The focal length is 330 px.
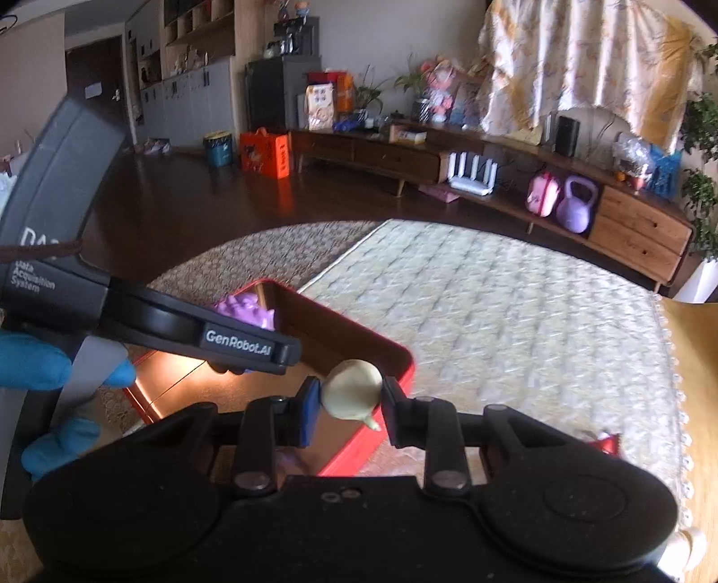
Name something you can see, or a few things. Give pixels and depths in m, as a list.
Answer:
- cream garlic-shaped toy (352, 395): 0.127 m

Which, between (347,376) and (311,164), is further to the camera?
(311,164)

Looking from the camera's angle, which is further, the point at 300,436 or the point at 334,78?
the point at 334,78

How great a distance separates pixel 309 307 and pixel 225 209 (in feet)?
5.96

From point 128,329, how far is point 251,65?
2717 millimetres

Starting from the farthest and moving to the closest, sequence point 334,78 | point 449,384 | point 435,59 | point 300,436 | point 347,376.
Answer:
point 334,78
point 435,59
point 449,384
point 347,376
point 300,436

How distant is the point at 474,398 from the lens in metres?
0.29

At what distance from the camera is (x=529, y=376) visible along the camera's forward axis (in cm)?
30.9

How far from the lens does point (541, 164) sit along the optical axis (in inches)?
57.90

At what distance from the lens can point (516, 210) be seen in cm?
147.1

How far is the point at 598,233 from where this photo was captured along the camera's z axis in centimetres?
121.3

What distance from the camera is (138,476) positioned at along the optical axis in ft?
0.16

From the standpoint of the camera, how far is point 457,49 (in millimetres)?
1383

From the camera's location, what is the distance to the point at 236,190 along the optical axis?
2069 mm

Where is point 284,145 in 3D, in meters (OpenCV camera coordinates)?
(-0.468, -1.109, 2.090)

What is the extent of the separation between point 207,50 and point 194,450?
12.322 ft

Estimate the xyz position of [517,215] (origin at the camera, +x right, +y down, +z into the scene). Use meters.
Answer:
(0.811, -0.450, 1.465)

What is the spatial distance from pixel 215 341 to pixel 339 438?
18.1 centimetres
